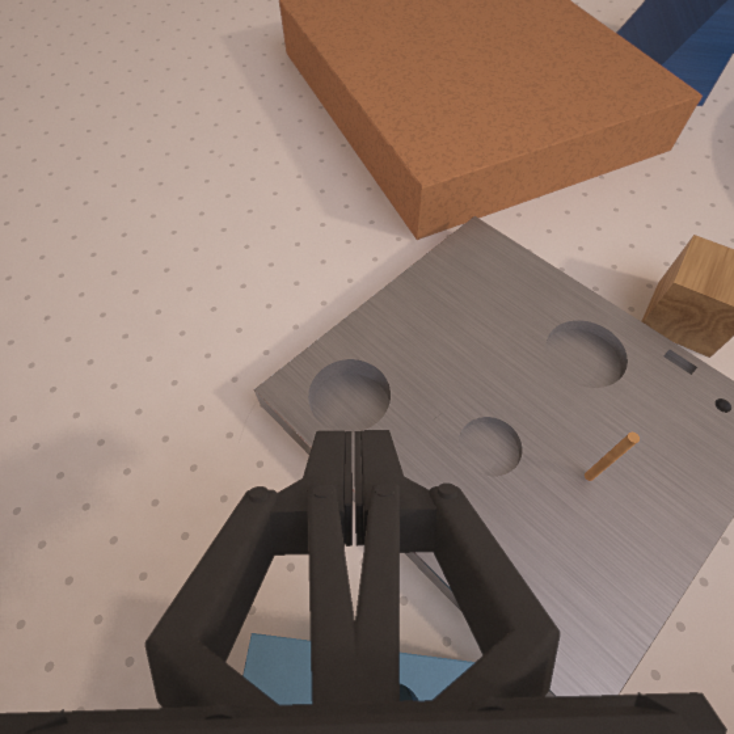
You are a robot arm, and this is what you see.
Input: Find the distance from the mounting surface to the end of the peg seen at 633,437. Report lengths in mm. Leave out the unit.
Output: 43
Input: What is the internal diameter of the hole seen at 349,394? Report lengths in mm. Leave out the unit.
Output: 39
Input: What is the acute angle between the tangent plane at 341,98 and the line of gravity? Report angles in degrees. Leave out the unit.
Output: 0
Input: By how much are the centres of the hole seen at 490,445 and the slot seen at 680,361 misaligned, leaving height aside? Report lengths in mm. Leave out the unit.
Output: 106
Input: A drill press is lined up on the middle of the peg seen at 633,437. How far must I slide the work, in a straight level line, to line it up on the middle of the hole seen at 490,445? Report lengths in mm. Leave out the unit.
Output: 43
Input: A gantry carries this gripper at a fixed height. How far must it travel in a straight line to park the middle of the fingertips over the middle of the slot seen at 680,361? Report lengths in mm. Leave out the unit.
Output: 170
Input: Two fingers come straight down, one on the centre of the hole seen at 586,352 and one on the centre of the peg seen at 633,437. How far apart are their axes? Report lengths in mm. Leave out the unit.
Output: 64
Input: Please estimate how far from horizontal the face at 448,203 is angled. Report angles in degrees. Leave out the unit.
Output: 90
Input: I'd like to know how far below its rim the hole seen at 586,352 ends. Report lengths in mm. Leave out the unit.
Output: 8
